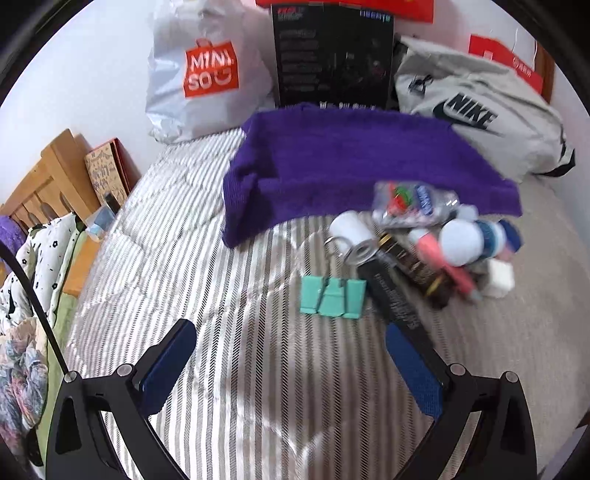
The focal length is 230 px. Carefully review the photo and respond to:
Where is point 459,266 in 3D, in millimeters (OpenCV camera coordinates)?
(135, 9, 147)

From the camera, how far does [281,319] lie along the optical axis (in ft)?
0.493

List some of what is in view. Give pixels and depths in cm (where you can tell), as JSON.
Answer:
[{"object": "black tube", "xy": [396, 307], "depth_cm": 13.6}, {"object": "green binder clip", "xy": [332, 297], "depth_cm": 14.5}, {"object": "clear candy bottle", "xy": [409, 203]}, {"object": "wooden headboard", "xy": [48, 177]}, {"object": "dark brown tube", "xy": [415, 270], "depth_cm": 15.3}, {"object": "Miniso bag", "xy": [207, 70], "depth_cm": 22.8}]

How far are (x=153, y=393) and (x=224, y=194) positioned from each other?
139 millimetres

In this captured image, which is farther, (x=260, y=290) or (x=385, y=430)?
(x=260, y=290)

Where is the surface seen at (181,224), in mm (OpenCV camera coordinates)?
(-115, -33, 215)

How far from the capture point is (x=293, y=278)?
0.553 ft

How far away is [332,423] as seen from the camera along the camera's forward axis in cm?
10.5

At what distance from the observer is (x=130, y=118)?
0.408 m

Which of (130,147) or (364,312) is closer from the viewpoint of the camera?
(364,312)

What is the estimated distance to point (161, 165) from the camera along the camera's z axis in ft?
0.998

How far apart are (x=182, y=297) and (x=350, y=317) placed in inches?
5.06

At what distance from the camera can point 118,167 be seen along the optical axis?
48.7 centimetres

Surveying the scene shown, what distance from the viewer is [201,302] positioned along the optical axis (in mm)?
162

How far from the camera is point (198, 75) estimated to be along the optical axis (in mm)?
232

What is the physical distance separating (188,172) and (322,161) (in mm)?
183

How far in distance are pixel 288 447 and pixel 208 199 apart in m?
0.241

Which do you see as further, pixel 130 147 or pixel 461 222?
pixel 130 147
